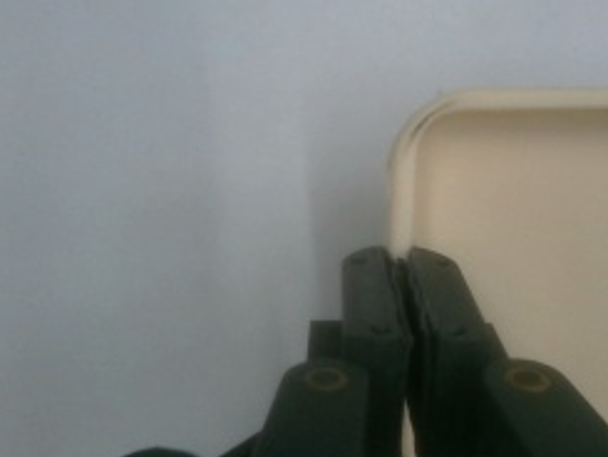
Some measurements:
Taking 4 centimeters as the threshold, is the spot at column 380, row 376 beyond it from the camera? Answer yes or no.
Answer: yes
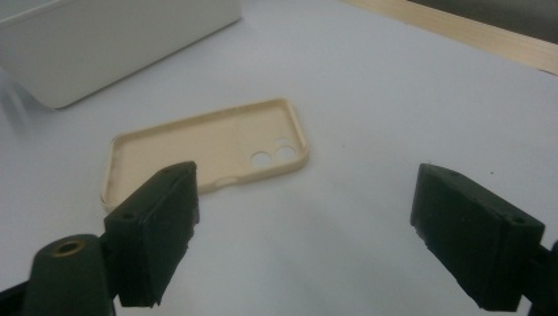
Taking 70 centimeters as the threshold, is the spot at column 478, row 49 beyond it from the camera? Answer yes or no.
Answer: no
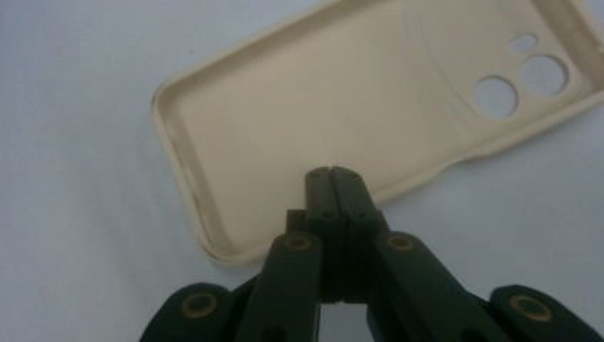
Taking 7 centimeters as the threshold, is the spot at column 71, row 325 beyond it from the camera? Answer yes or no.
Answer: yes
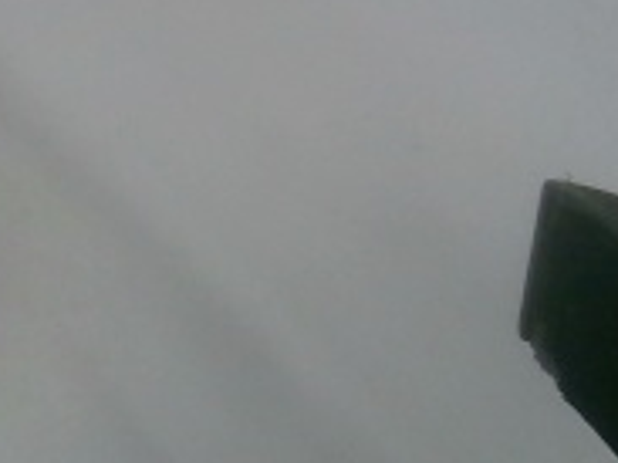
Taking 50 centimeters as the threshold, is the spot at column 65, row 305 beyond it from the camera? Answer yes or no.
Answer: no
